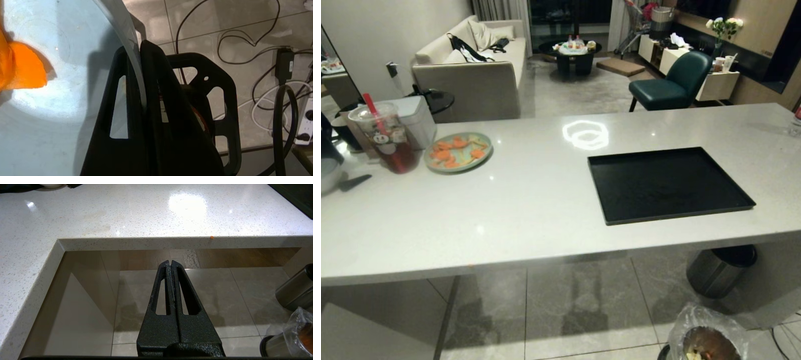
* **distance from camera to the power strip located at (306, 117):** 121.8 centimetres.
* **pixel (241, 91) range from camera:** 118.6 centimetres.
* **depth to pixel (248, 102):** 121.1 centimetres.
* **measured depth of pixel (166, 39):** 106.8 centimetres.
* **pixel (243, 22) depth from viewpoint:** 106.4 centimetres.
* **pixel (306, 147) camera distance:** 129.4 centimetres.
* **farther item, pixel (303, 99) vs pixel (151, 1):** Pixel (303, 99).
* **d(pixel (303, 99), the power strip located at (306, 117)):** 7.1 centimetres.
